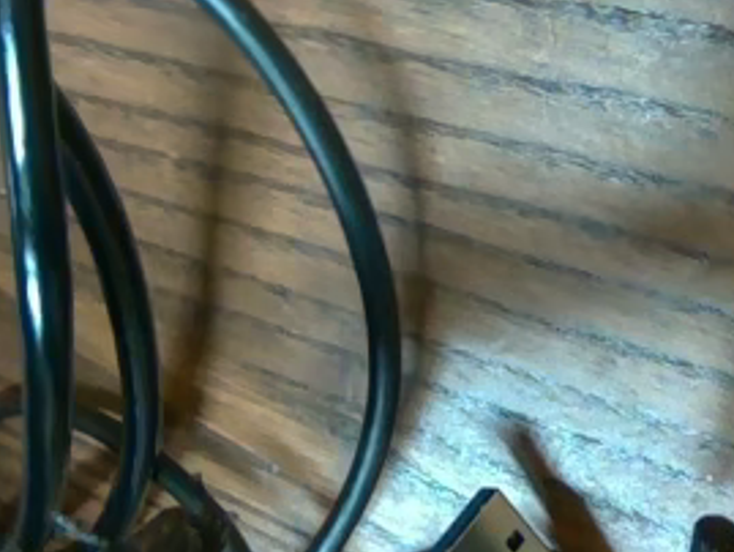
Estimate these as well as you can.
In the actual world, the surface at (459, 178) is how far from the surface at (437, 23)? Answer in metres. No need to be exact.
The distance is about 0.02 metres.
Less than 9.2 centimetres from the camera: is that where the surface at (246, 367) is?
no
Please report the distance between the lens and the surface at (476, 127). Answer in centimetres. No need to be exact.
I'd estimate 10 centimetres.
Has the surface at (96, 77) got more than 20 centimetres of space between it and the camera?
no
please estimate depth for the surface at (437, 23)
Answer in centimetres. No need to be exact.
It's 10 centimetres away.
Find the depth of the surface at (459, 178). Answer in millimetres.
Roughly 108 millimetres from the viewpoint.
